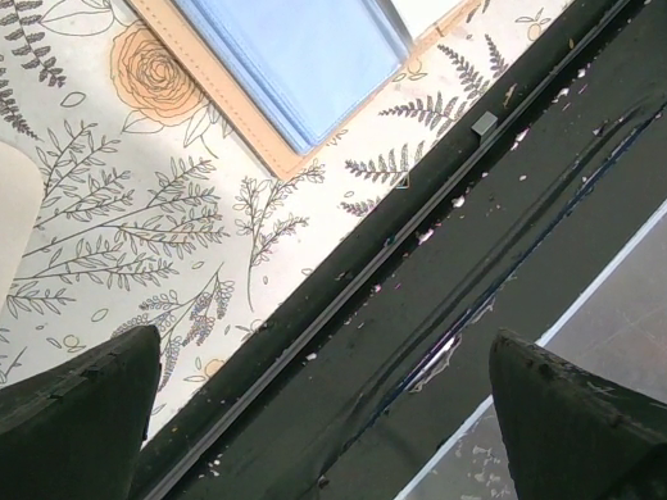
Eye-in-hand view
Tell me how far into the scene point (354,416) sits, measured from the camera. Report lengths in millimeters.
I'd estimate 309 mm.
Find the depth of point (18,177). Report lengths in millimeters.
Its depth is about 208 mm.
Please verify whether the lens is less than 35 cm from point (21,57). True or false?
true
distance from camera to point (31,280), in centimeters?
The camera is 22.1 cm from point (31,280).
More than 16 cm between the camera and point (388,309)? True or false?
true
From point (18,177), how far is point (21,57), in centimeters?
It comes to 4.4 cm.
